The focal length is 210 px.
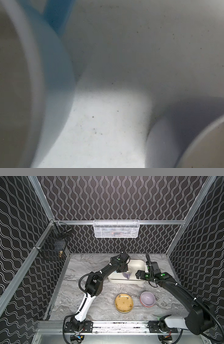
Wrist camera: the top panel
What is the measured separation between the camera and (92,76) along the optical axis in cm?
16.2

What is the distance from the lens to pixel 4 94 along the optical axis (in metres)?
0.163

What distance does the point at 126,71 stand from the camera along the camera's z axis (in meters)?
0.160

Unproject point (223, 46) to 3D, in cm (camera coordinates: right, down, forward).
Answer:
(9.1, -3.0, 15.5)

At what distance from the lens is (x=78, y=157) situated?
16.3 centimetres

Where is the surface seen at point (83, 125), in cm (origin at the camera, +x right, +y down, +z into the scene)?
(-1.8, 2.9, 16.2)

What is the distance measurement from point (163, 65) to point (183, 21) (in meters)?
0.036

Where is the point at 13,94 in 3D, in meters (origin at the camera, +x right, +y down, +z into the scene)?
(-0.061, 0.007, 0.163)

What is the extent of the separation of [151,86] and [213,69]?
5.3cm

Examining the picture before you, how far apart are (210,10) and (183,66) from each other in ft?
0.157

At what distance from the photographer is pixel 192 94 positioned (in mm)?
158

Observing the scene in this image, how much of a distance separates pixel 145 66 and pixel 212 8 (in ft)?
0.230

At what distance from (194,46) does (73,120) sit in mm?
105

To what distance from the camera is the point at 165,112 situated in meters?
0.159

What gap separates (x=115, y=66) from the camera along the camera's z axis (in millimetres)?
161

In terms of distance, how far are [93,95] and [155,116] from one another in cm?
4.8

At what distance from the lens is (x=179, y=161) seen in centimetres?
7.6

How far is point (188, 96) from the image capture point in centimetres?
15.8
